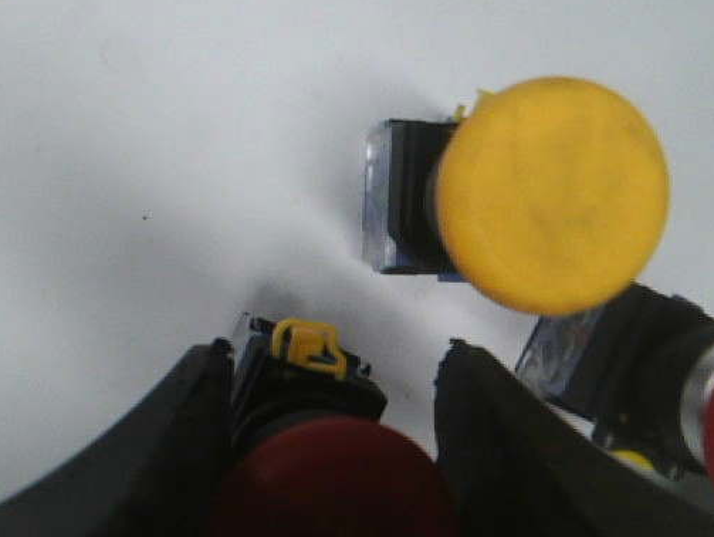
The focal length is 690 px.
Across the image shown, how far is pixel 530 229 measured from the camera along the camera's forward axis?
10.8cm

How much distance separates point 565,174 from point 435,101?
0.078 metres

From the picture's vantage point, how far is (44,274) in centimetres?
16.4

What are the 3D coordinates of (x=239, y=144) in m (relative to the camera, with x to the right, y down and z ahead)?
(-0.029, -0.031, 0.170)

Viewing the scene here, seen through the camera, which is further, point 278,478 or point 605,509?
point 278,478

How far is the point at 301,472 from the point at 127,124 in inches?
3.99

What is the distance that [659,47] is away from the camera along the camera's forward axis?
0.192 m

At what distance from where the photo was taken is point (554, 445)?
0.298ft

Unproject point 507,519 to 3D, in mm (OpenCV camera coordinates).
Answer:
(20, 33, 95)

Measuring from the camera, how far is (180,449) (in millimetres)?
96

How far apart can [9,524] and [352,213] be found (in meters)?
0.120

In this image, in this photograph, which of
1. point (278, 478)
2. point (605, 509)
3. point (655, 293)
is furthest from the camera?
point (655, 293)

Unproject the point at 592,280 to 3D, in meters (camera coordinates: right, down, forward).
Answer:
(0.037, 0.002, 0.112)

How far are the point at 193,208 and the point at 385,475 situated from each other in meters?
0.092

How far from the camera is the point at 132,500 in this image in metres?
0.076

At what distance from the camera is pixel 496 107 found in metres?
0.107

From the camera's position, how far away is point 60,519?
0.231 ft

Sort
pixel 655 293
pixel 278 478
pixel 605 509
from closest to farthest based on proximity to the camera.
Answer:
pixel 605 509 → pixel 278 478 → pixel 655 293

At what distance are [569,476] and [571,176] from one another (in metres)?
0.047

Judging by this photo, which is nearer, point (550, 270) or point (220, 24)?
point (550, 270)

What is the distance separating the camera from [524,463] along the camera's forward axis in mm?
91

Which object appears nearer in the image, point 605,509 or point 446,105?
point 605,509
